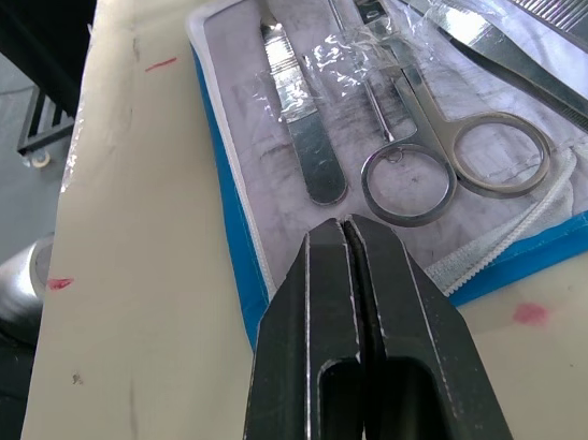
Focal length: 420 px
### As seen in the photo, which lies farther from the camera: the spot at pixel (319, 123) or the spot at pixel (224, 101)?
The spot at pixel (224, 101)

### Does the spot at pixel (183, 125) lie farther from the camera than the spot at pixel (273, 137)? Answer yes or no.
Yes

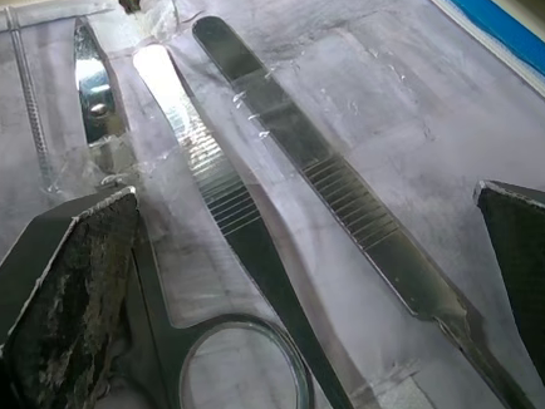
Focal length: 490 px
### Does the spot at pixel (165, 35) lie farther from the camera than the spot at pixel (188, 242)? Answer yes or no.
Yes

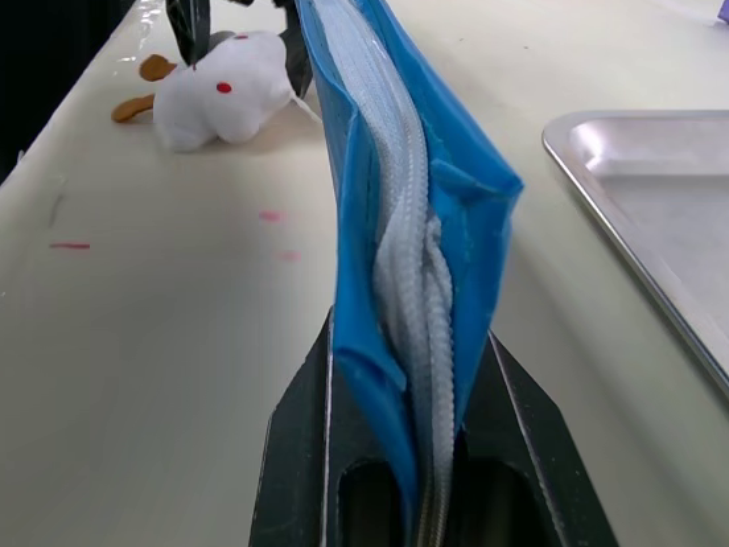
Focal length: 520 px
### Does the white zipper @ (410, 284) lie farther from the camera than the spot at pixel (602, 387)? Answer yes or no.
No

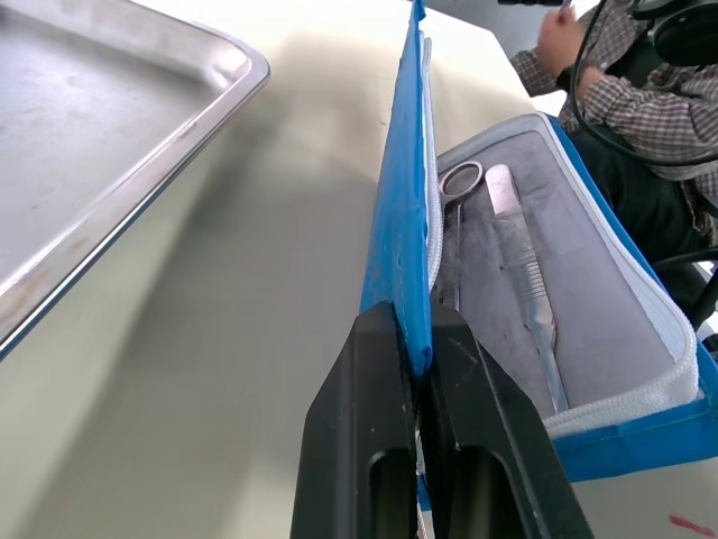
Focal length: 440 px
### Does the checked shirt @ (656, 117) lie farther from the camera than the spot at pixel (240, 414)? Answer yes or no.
Yes

